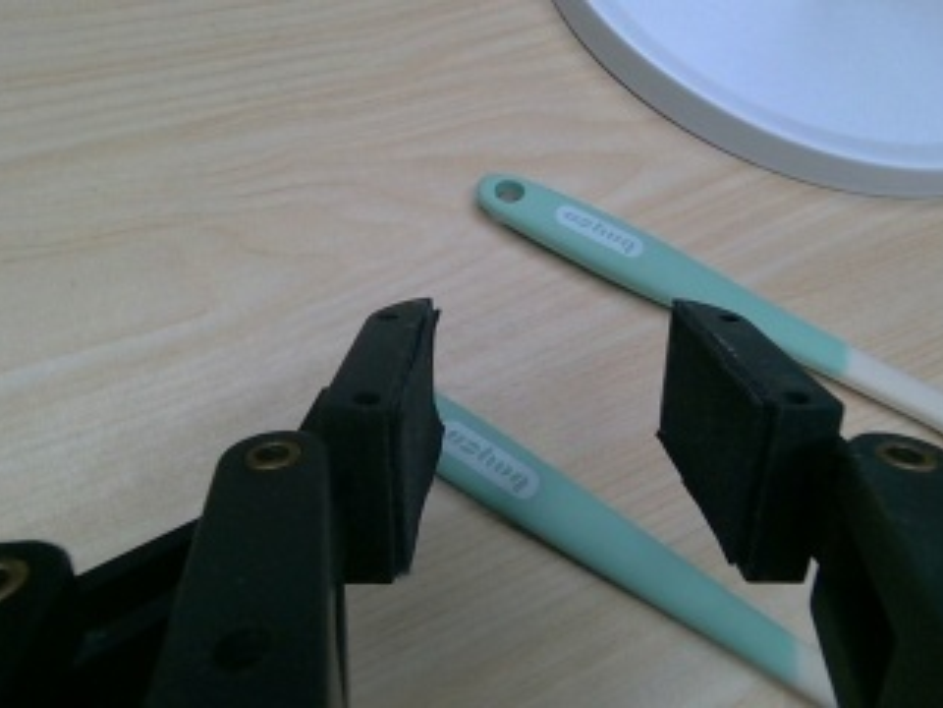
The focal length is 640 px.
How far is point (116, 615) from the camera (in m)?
0.066
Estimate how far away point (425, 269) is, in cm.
16.3
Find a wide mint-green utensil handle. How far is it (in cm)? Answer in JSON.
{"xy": [590, 237], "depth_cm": 16.6}
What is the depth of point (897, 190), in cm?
19.8
